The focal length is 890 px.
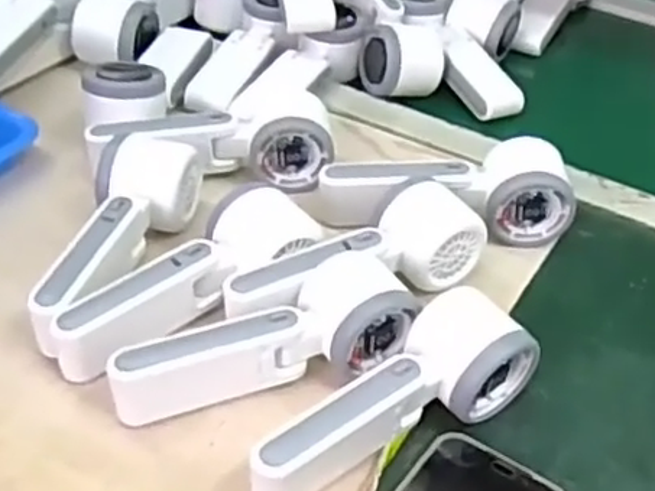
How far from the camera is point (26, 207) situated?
607 mm

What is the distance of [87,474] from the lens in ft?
1.488

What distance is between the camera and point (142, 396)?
462 millimetres

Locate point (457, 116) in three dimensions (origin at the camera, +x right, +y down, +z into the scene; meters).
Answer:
(0.109, -0.109, 0.743)

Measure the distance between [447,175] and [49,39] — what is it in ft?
1.192

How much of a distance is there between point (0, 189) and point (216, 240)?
0.175 metres

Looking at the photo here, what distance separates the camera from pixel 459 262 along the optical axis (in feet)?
1.822

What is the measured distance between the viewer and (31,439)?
0.471 meters

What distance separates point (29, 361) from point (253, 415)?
0.134 m

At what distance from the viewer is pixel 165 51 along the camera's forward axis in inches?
29.75

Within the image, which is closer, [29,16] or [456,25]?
[29,16]

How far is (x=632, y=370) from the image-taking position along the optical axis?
51.9cm

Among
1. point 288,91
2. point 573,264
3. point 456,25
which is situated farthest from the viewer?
point 456,25

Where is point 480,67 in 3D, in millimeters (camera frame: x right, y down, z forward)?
(129, -151, 747)

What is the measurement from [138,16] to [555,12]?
0.391m

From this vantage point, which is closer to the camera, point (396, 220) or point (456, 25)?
point (396, 220)

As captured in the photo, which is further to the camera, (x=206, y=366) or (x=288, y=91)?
(x=288, y=91)

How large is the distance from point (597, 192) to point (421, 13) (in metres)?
0.242

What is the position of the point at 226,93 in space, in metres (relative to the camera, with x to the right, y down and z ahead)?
(-0.081, -0.123, 0.722)

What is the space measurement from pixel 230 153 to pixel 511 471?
1.009 ft

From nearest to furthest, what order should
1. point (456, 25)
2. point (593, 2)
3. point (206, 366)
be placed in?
point (206, 366), point (456, 25), point (593, 2)

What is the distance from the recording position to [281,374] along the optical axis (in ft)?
1.597

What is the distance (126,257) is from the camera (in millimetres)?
551
